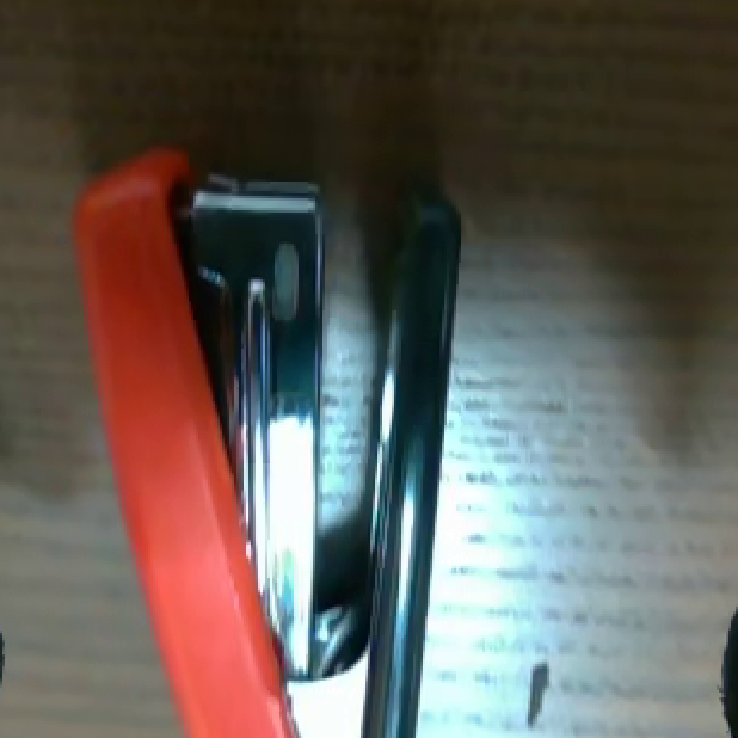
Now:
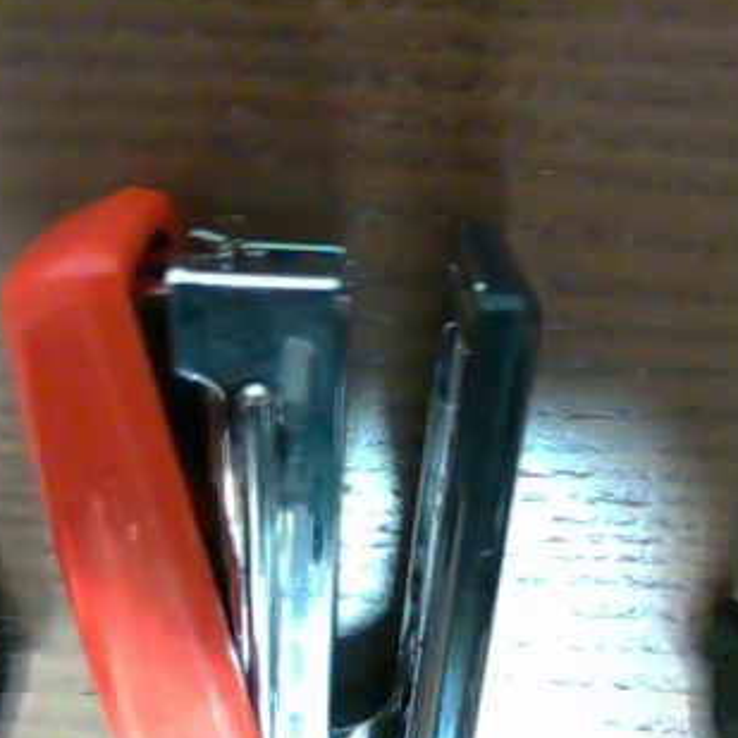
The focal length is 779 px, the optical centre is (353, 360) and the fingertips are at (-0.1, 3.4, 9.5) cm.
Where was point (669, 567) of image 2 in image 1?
[588, 466]
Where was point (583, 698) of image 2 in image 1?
[527, 590]
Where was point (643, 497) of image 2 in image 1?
[563, 404]
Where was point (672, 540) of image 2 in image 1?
[588, 442]
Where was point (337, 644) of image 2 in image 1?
[318, 544]
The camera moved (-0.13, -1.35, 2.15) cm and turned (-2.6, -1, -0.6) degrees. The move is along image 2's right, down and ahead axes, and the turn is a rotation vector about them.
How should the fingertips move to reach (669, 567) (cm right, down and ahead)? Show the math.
In image 1: (588, 466)
Lens distortion: small
Corrected for the turn = (588, 466) rotated by (2.6, 1, 0.6) degrees = (601, 433)
Disparity in y = 433 − 567 = -134 px
Pixels from centre = 433 − 360 = 73 px
Depth = (focal length × move down − pixels from centre × move ahead) ÷ disparity = (779 × (-1.35) − 73 × 2.15) ÷ (-134) = (-1051.65 − 156.95) ÷ (-134) = -1208.6 ÷ (-134) = 9.0 cm
Right of the camera = (x − centre x) × depth ÷ focal length = (669 − 353) × 9.0 ÷ 779 = 3.7 cm
Down from the camera = (y − centre y) × depth ÷ focal length = (567 − 360) × 9.0 ÷ 779 = 2.4 cm
Offset = (right, down, depth) − fingertips = (3.7, 2.4, 9.0) − (-0.1, 3.4, 9.5) = (3.8, -1.0, -0.5) cm
Between the fingers? maybe
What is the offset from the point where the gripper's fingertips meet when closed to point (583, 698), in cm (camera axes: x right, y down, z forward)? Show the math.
In image 1: (527, 590)
Lens distortion: small
Corrected for the turn = (527, 590) rotated by (2.6, 1, 0.6) degrees = (537, 555)
Disparity in y = 555 − 698 = -143 px
Pixels from centre = 555 − 360 = 195 px
Depth = (focal length × move down − pixels from centre × move ahead) ÷ disparity = (779 × (-1.35) − 195 × 2.15) ÷ (-143) = (-1051.65 − 419.25) ÷ (-143) = -1470.9 ÷ (-143) = 10.3 cm
Right of the camera = (x − centre x) × depth ÷ focal length = (583 − 353) × 10.3 ÷ 779 = 3.0 cm
Down from the camera = (y − centre y) × depth ÷ focal length = (698 − 360) × 10.3 ÷ 779 = 4.5 cm
Offset = (right, down, depth) − fingertips = (3.0, 4.5, 10.3) − (-0.1, 3.4, 9.5) = (3.1, 1.1, 0.8) cm
Between the fingers? maybe
